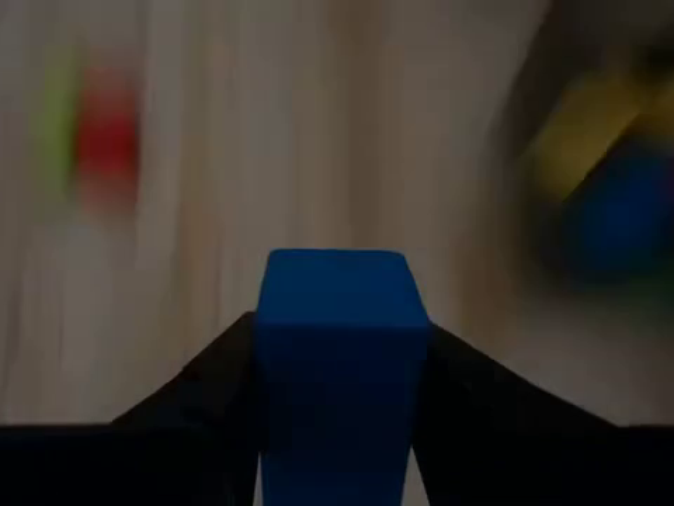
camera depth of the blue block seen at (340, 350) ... 0.078m
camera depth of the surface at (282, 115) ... 0.262m
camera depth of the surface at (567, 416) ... 0.063m
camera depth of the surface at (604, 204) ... 0.212m
